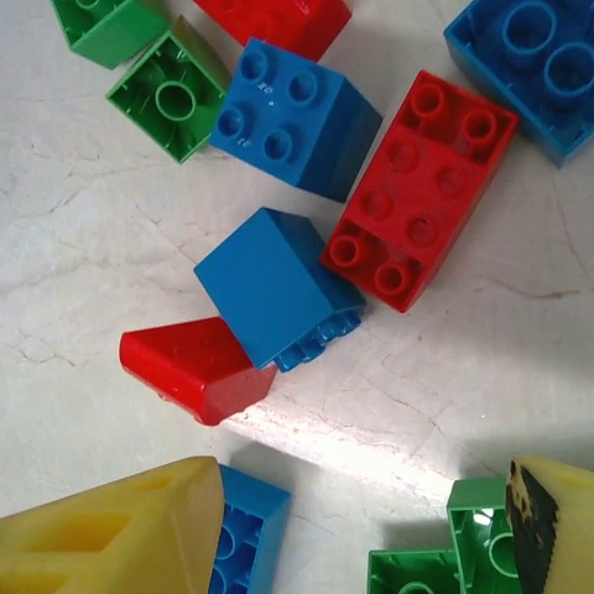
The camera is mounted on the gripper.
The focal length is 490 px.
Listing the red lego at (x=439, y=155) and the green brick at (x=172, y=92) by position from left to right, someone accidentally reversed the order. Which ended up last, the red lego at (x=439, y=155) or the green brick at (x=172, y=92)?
the green brick
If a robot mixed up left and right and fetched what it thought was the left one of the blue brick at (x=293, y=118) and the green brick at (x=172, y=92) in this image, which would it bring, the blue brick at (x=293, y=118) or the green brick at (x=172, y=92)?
the blue brick
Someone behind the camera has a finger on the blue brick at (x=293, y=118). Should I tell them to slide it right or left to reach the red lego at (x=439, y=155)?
right
